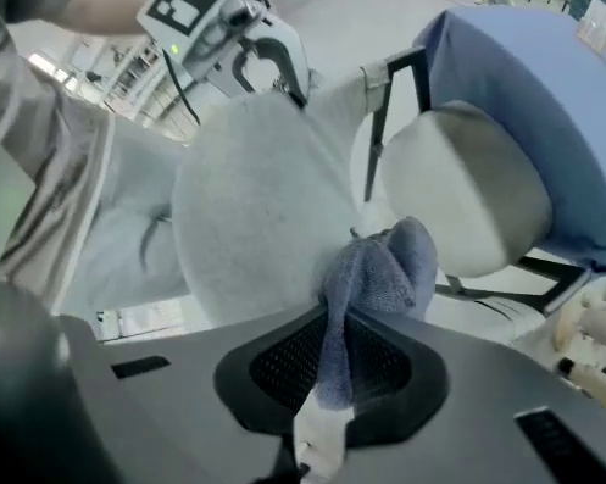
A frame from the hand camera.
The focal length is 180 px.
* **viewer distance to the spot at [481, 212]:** 29cm.
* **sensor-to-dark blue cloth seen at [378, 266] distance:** 12cm.
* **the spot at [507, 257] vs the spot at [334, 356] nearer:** The spot at [334, 356].
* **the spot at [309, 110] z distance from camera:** 21cm.
